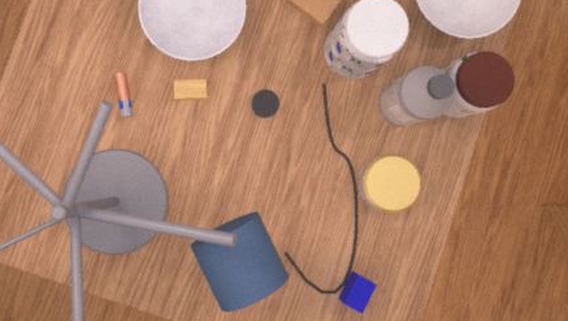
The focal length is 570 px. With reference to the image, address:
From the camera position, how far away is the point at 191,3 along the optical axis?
844mm

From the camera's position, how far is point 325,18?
84.8 centimetres

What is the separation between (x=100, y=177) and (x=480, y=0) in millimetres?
630

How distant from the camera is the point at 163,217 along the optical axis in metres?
0.82

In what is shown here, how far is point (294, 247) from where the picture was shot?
85.3cm

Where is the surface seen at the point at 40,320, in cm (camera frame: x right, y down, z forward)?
(-74.6, 48.9, 169.9)

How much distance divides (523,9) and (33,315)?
182.0 centimetres

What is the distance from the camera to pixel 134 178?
2.679 ft

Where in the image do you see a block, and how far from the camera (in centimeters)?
[358, 291], 82.1 centimeters

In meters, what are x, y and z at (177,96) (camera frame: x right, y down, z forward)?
(-0.158, -0.093, 0.820)

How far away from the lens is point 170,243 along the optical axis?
833 millimetres

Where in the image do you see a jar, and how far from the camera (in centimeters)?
(478,83), 78.0 centimeters

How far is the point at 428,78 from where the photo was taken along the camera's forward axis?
2.422 ft

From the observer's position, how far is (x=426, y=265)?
0.87 metres
